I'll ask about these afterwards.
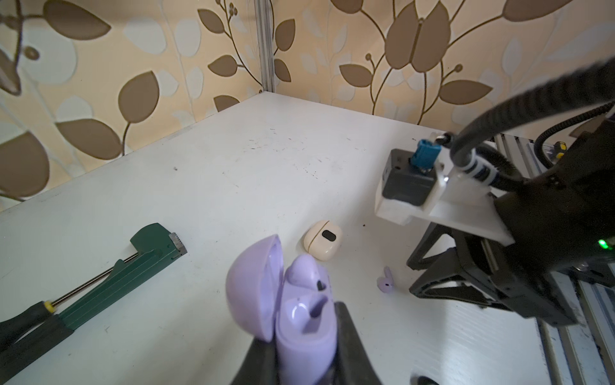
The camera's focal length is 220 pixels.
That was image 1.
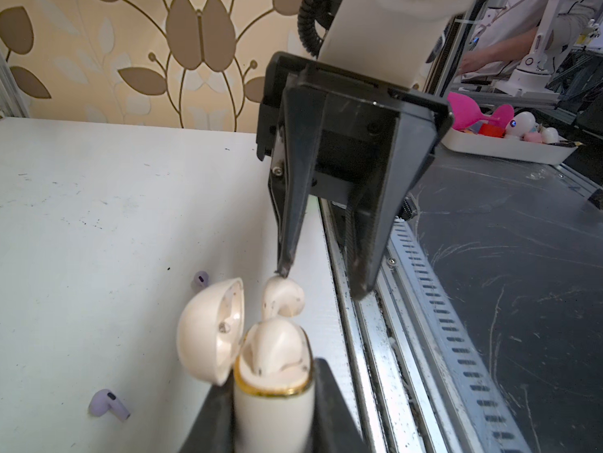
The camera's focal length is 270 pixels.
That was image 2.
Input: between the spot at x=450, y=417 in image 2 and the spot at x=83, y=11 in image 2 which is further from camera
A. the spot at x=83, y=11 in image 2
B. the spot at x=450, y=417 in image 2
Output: A.
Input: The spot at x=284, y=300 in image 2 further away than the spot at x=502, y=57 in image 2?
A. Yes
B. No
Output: B.
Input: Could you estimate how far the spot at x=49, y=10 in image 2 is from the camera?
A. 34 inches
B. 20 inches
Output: B.
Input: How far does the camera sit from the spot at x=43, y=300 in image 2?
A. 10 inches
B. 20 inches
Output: A.
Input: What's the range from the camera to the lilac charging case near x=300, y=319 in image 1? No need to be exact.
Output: 3 inches
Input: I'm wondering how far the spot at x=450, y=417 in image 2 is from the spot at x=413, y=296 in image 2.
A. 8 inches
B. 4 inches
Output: B.
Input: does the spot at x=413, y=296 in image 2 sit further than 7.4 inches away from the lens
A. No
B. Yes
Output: B.
